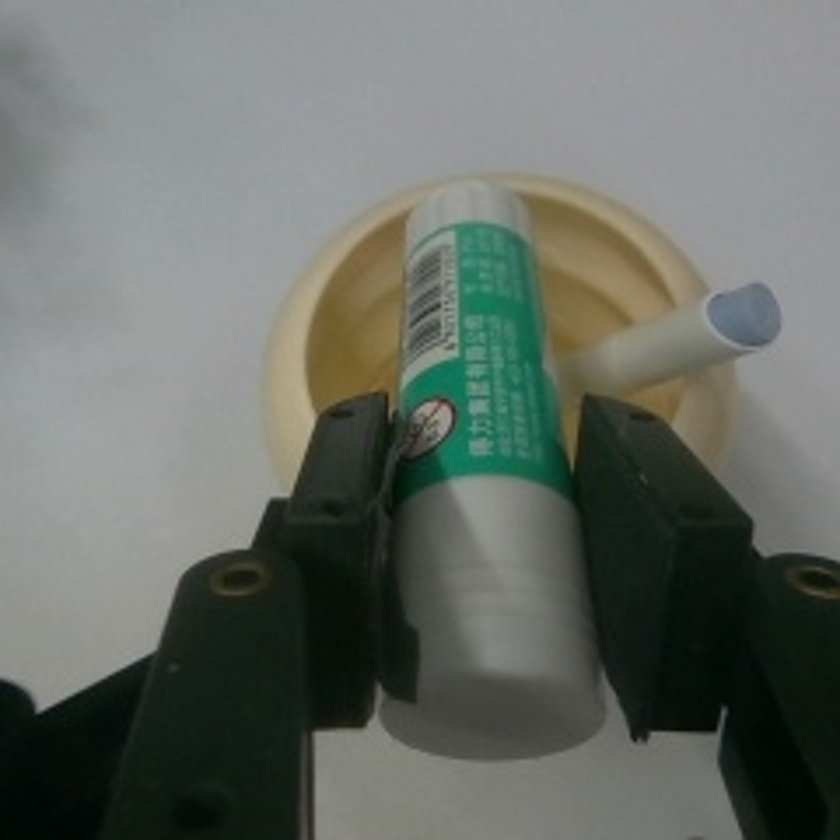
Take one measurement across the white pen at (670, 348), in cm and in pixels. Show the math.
True span ≈ 1.2 cm
Edges: (660, 317), (680, 377)
Span in the image = √((680 - 660)² + (377 - 317)²) = 63 px
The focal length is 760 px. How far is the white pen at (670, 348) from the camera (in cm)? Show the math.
Depth = focal length × true span / span in the image = 760 × 1.2 / 63 = 14.5 cm
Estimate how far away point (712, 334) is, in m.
0.13
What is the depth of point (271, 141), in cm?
31.1
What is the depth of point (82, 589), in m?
0.25
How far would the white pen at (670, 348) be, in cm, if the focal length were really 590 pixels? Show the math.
Depth = focal length × true span / span in the image = 590 × 1.2 / 63 = 11.2 cm
